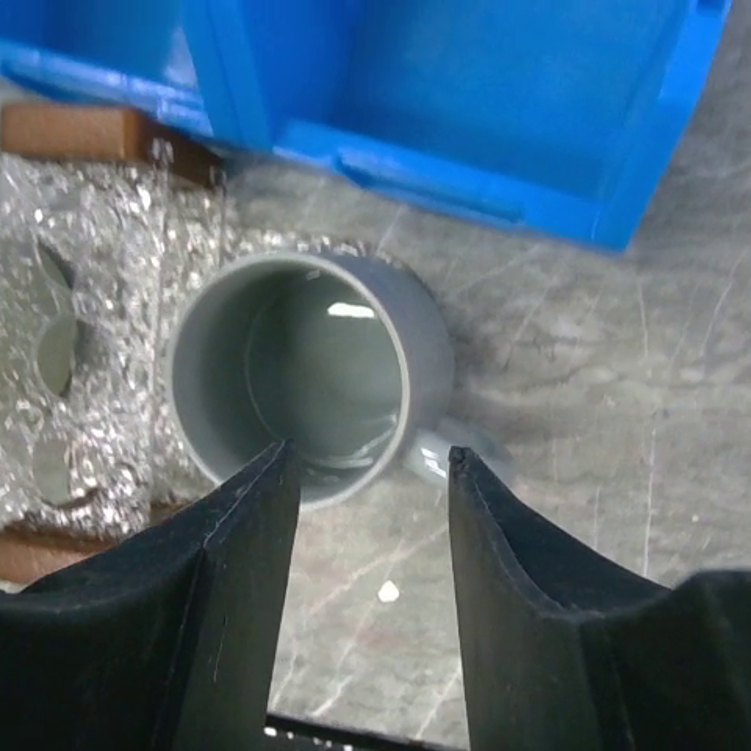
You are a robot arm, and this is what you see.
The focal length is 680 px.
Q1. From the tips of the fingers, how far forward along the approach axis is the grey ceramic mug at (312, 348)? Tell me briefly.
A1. The grey ceramic mug at (312, 348) is 13.2cm ahead.

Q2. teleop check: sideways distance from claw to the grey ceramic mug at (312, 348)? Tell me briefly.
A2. 3.4cm to the left, more or less.

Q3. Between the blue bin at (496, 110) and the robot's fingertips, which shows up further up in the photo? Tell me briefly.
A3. The blue bin at (496, 110) is further up in the photo.

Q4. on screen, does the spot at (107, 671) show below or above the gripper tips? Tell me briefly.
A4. The spot at (107, 671) appears below the gripper tips in the image.

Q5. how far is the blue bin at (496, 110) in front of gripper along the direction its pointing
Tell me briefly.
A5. About 20.2cm along the axis.

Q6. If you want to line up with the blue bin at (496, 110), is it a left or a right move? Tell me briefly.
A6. That's right.

